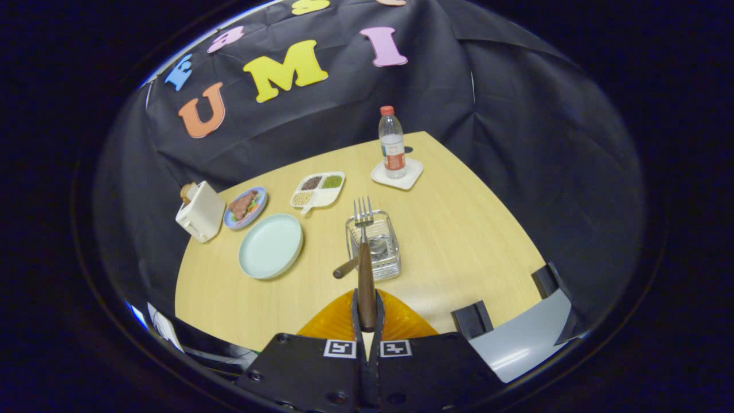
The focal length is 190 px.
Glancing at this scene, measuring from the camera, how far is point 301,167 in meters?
0.72

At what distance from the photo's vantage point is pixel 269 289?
32.8cm

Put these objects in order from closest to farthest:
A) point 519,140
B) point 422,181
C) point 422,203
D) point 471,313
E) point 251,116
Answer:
point 471,313 → point 422,203 → point 422,181 → point 519,140 → point 251,116

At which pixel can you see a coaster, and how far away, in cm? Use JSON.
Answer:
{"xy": [412, 172], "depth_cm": 51.0}

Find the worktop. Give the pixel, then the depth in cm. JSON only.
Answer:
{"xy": [459, 240], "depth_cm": 33.6}

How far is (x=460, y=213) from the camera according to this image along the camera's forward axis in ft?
1.27

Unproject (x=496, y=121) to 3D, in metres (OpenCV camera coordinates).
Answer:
(0.579, -0.473, 0.608)

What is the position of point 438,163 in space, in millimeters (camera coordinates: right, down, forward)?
(210, -173, 543)

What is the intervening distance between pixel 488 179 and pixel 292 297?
105.9cm

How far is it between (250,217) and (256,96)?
0.66m

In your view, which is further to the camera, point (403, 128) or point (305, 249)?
point (403, 128)

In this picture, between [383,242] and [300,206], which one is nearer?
[383,242]

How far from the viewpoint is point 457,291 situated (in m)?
0.26

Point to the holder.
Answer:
(374, 245)

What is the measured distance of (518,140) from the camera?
21.22 inches

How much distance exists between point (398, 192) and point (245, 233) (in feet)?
1.61

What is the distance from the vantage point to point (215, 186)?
78.8 cm

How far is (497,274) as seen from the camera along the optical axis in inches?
10.18

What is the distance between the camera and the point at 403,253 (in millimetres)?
343

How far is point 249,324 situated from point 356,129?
3.108 feet
